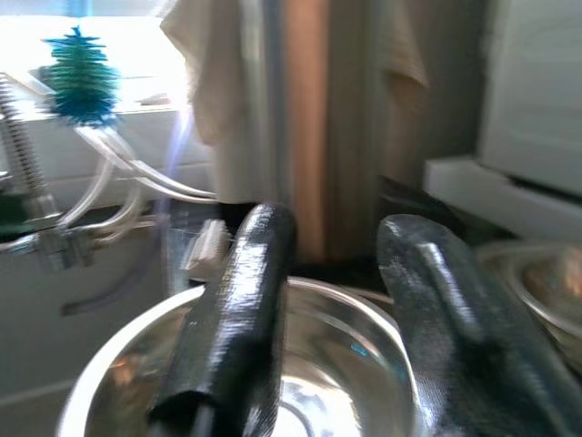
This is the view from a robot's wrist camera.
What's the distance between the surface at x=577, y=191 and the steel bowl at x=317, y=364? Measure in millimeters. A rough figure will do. About 325 mm
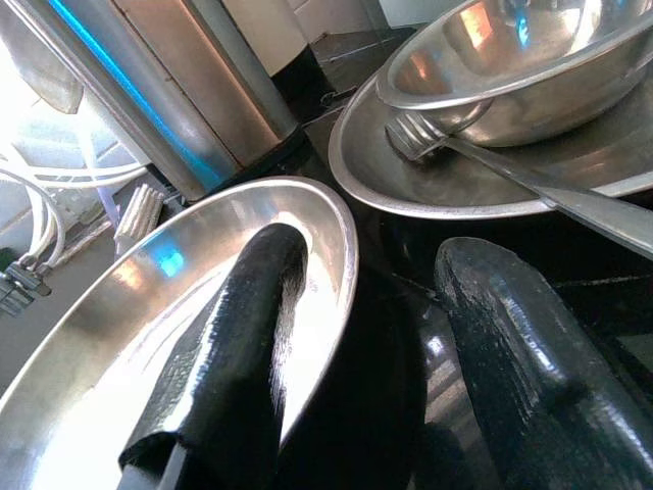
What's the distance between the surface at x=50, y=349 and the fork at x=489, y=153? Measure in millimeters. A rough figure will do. About 226 mm
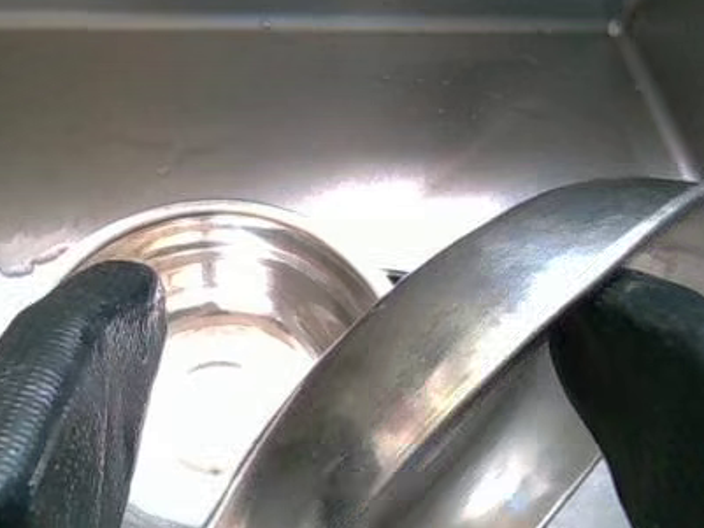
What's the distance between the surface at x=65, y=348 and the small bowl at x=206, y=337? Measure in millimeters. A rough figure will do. About 236 mm
